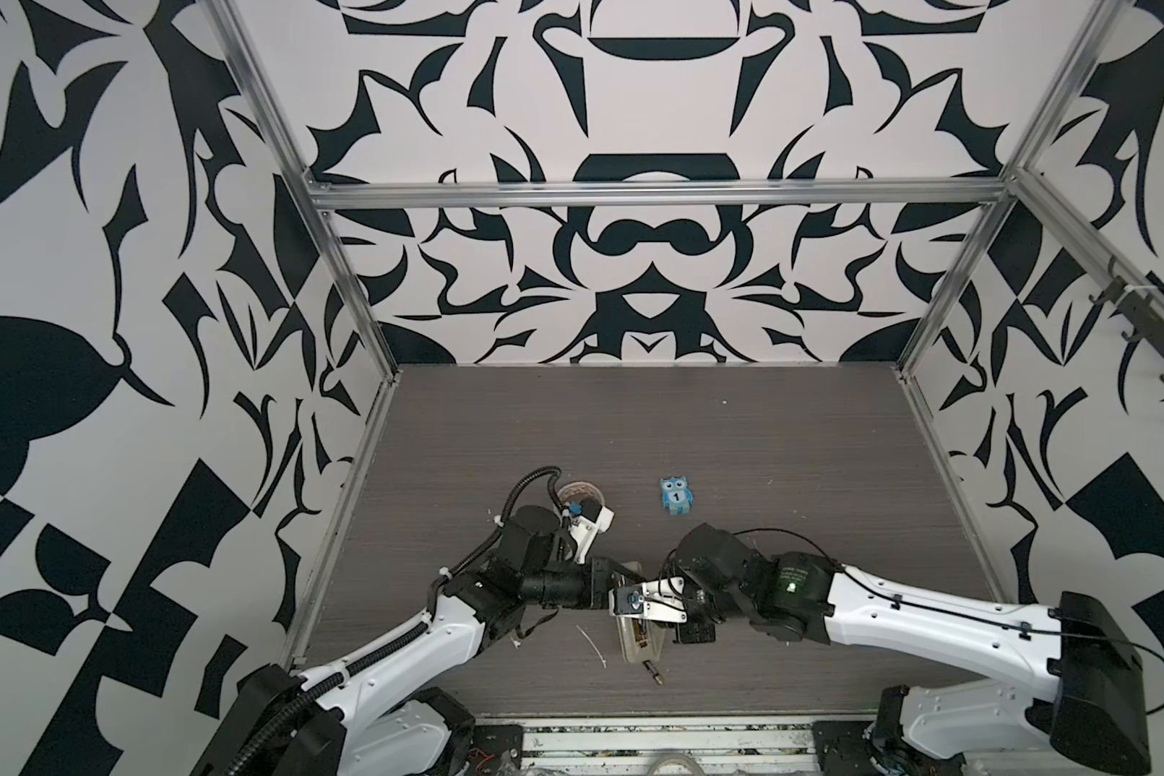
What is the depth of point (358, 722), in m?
0.465
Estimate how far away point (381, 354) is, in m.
1.207
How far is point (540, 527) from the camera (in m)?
0.653
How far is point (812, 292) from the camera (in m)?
1.140
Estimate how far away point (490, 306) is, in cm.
114.0
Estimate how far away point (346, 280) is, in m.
1.066
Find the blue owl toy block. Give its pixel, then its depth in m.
(675, 493), 1.004 m
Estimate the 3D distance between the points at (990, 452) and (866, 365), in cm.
33.3
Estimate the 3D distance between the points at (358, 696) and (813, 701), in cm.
63.3
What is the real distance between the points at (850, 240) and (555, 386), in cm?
67.2
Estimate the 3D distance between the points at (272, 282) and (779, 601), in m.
0.893
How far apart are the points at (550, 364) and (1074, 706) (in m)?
1.046
